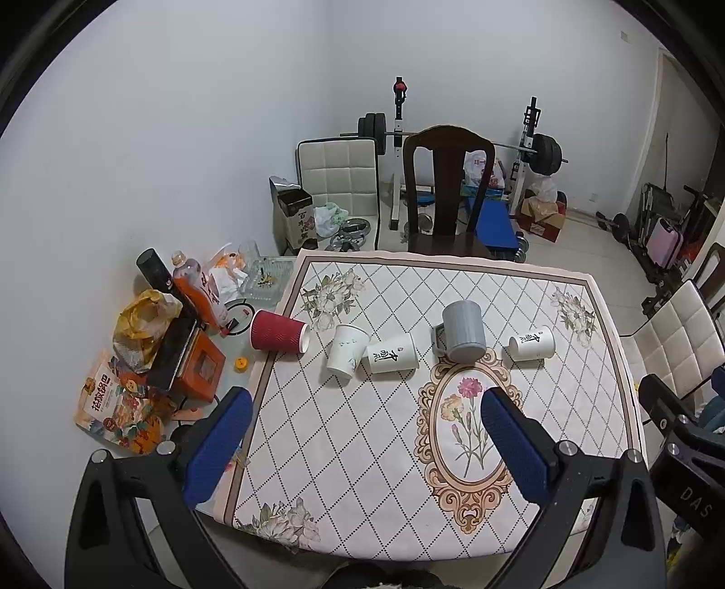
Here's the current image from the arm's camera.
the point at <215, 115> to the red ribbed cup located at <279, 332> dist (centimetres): 66.9
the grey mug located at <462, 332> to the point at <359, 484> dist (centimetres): 32.4
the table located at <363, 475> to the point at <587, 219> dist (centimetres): 307.4
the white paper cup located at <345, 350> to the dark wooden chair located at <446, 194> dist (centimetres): 96.2
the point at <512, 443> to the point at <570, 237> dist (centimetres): 263.2
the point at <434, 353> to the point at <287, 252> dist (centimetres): 95.7
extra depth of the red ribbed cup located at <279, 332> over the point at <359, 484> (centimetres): 12.5
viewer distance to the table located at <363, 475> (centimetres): 40.7
